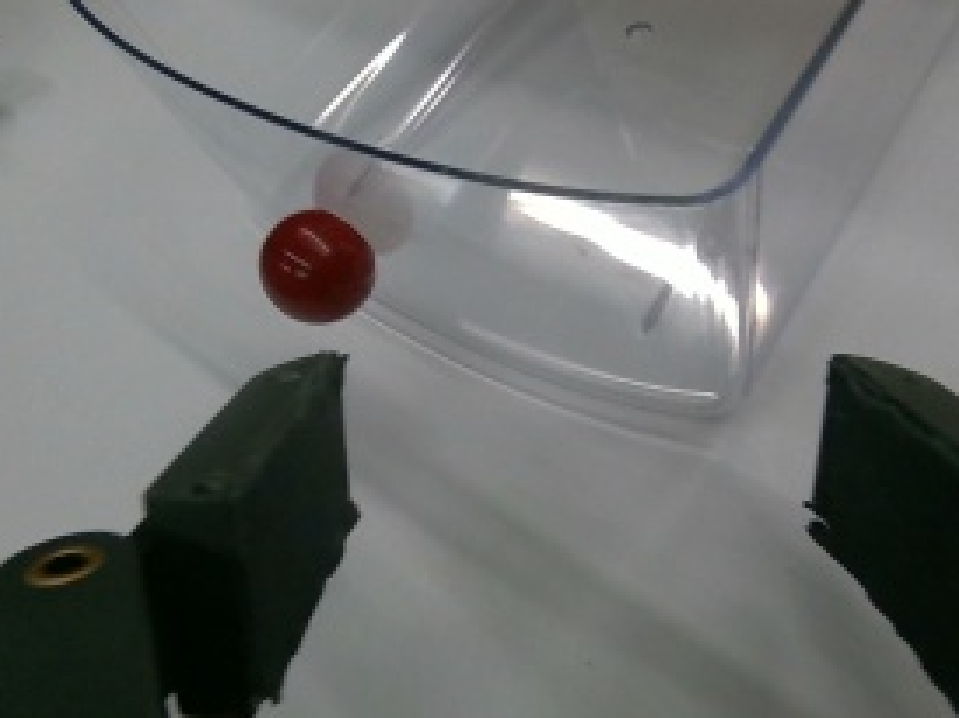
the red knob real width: 16 millimeters
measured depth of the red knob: 111 millimeters
